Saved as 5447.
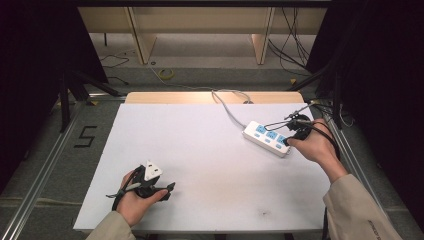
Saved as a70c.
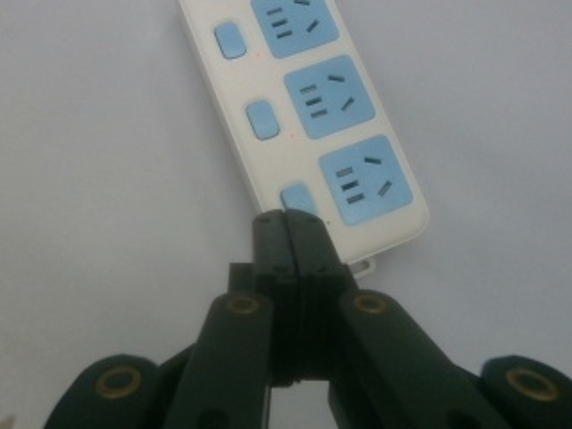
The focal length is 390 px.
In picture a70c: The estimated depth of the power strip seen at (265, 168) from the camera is 17.2 centimetres.
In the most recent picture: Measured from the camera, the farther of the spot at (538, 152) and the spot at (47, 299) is the spot at (538, 152).
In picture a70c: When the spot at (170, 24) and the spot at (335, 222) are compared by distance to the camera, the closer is the spot at (335, 222).
